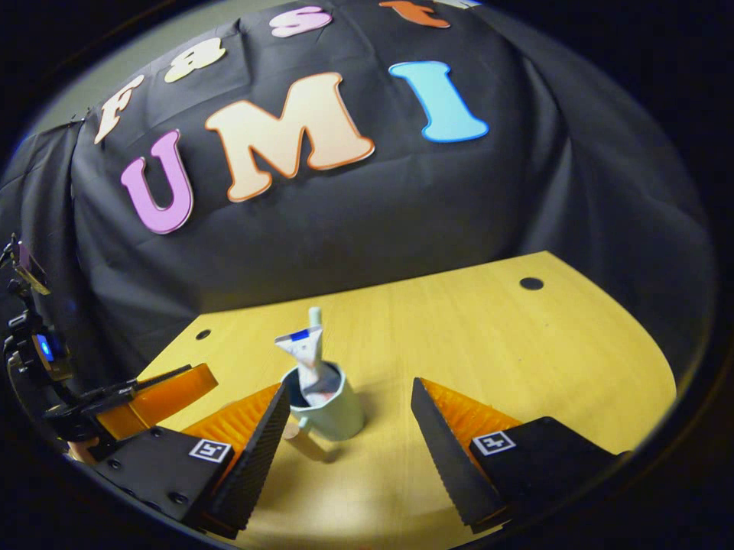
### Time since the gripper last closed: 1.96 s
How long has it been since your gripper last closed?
It has been 1.96 s since the gripper last closed.

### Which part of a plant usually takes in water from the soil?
The roots

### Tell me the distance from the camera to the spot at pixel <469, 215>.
around 0.530 m

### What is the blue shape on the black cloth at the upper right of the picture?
It is a blue letter I.

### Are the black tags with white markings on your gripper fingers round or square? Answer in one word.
Square

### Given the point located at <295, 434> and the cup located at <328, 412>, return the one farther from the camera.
the cup

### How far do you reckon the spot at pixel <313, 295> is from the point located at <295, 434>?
around 0.485 m

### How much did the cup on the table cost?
Can't tell from the photo.

